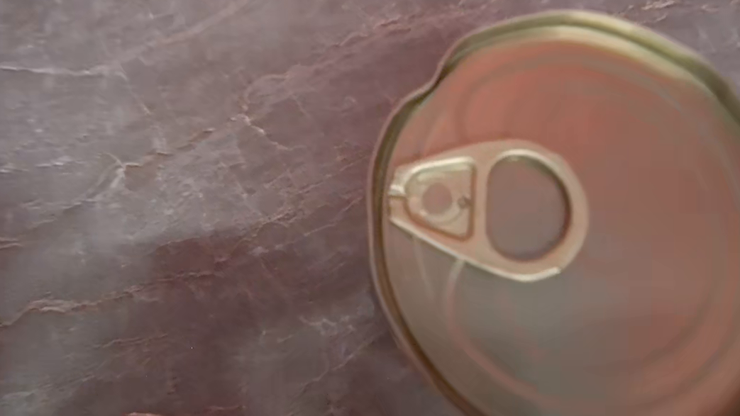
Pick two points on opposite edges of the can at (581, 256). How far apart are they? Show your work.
Physical span ≈ 7.2 cm
Endpoints: (446, 397), (737, 96)
Span in the image = √((737 − 446)² + (397 − 96)²) = 419 px
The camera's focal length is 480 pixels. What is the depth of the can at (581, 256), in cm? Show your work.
Distance from the camera = focal length × physical span / span in the image = 480 × 7.2 / 419 = 8.2 cm
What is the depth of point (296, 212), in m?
0.190
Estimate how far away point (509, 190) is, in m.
0.081
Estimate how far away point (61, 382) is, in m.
0.170
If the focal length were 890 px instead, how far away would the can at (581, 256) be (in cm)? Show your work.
Distance from the camera = focal length × physical span / span in the image = 890 × 7.2 / 419 = 15.3 cm
